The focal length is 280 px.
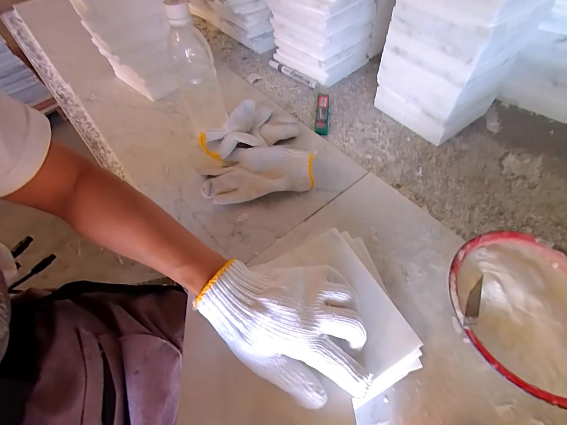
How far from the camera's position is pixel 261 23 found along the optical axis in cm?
65.0

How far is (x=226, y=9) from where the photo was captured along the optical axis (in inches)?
26.04

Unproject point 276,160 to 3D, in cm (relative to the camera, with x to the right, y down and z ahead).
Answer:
(-1.0, -8.2, 43.4)

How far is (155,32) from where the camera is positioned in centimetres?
53.3

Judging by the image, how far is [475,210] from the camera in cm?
41.1

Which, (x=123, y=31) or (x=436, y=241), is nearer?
(x=436, y=241)

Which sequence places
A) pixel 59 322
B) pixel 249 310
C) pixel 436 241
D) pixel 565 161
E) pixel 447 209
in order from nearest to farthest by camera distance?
pixel 249 310, pixel 59 322, pixel 436 241, pixel 447 209, pixel 565 161

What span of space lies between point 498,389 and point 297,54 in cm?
64.4

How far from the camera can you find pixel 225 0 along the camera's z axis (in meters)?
0.628

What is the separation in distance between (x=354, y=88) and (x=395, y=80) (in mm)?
122

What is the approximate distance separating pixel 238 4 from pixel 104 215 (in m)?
0.580

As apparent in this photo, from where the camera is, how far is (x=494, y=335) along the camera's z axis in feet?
0.941

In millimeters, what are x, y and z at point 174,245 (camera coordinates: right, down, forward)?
(-107, 32, 277)

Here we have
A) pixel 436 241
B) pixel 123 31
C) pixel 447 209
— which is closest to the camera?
pixel 436 241

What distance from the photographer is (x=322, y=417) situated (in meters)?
0.242

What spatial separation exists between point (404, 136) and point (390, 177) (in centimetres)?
11.1

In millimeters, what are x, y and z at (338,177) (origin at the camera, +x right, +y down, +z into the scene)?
(88, -56, 444)

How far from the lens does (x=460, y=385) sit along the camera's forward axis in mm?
290

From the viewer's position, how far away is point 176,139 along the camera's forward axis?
0.532 meters

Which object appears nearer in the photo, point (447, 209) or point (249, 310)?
point (249, 310)

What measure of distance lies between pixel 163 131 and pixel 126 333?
1.187 feet

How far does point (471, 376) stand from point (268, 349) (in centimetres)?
22.5
